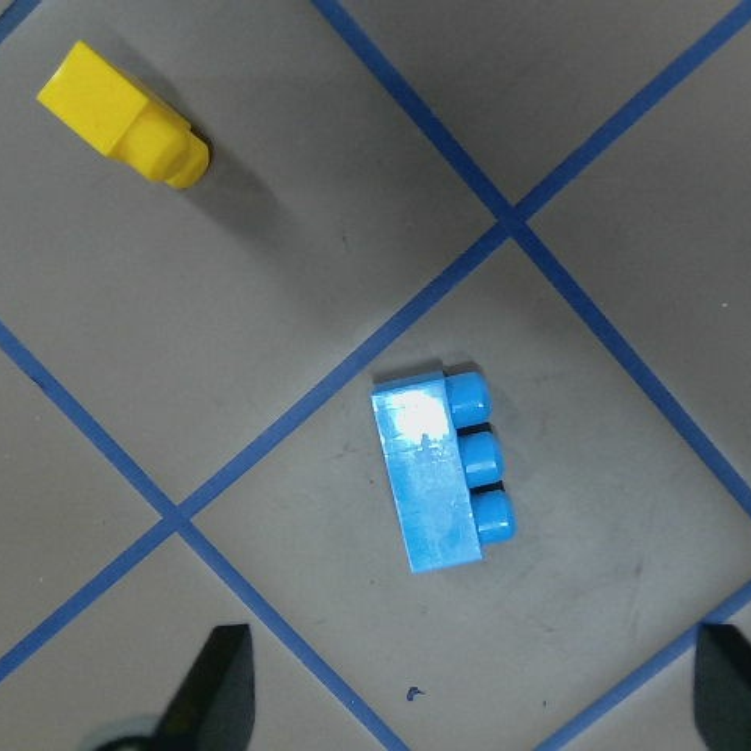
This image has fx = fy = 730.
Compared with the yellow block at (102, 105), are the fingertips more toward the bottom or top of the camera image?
Bottom.
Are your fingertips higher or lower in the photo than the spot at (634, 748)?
Higher.
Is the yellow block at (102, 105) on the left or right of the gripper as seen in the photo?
Left.
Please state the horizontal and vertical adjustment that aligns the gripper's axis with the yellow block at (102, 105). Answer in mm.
Left by 147 millimetres, up by 154 millimetres.
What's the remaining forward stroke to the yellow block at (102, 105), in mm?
160 millimetres.
